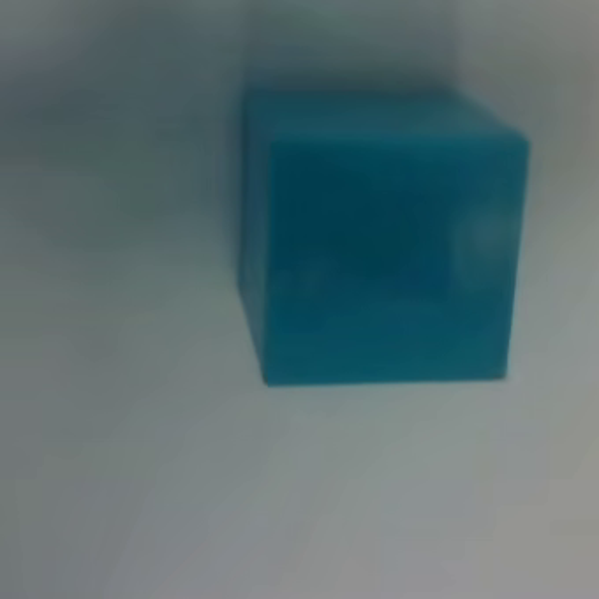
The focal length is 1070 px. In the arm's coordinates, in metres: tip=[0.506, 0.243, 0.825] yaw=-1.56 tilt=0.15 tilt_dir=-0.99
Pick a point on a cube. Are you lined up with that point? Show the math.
Cube: at (384, 235)
Going straight down, the gripper lands at: (264, 342)
Error right in the image: about 0.018 m
Error up in the image: about 0.016 m
Image right, in the arm's axes = (cos(yaw), sin(yaw)) = (cos(-1.56), sin(-1.56)) = (0.011, -1.000)
Image up, in the arm's axes = (-sin(yaw), cos(yaw)) = (1.000, 0.011)
Move = error right * image right + error up * image up = 0.018 * (0.011, -1.000) + 0.016 * (1.000, 0.011) = (0.016, -0.018) m
Target = tip + move = (0.506, 0.243) + (0.016, -0.018) = (0.522, 0.225) m
Length of the move = sqrt(0.016^2 + (-0.018)^2) = 0.024 m
Lined up (within 0.02 m)? 0.024 >= 0.02, so no
